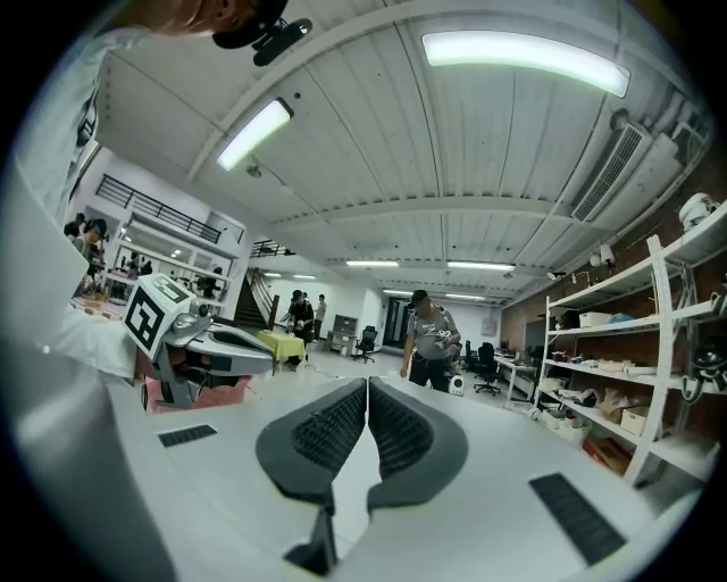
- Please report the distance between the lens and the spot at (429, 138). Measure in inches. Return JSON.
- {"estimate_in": 49.5}
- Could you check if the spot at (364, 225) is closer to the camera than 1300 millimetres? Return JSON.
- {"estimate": false}
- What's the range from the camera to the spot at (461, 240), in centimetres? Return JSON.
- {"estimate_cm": 288.7}
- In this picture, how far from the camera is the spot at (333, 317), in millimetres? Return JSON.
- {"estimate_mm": 5712}
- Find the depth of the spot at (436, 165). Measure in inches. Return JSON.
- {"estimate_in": 61.5}
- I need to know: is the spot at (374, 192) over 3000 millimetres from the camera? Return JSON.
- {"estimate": false}
